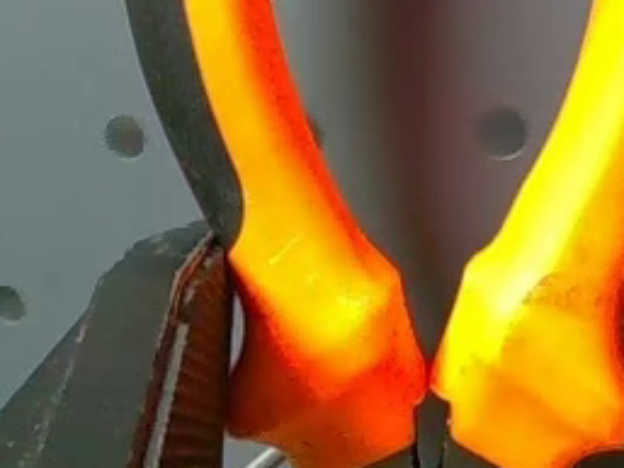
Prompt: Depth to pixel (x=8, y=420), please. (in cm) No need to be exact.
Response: 7 centimetres

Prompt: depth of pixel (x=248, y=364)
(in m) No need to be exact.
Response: 0.09 metres

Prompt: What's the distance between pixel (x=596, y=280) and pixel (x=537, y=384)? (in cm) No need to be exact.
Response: 1 centimetre

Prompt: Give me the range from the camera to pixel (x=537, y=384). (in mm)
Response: 85 millimetres

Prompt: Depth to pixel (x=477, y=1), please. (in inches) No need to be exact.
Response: 4 inches

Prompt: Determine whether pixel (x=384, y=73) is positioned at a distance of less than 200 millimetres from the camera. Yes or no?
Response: Yes

